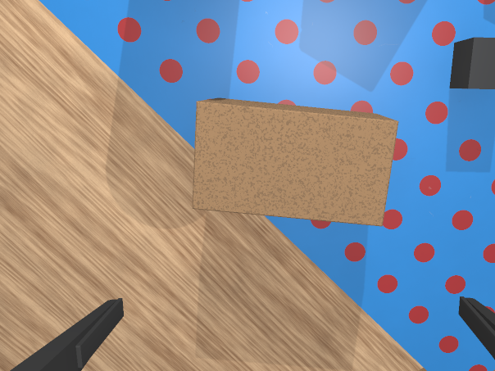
[request] Still short of the block at (486, 63) after the jaws advance 60 mm straight ahead? True or false?
[reply] true
[request] From the tips of the fingers, how far forward along the approach axis is the box at (292, 161), in mm?
[reply] 108
[request] Work out how much the end effector should move sideways and vertically to point at the box at (292, 161). Answer in mm. Positive means left and down.
[reply] (+0, -32)
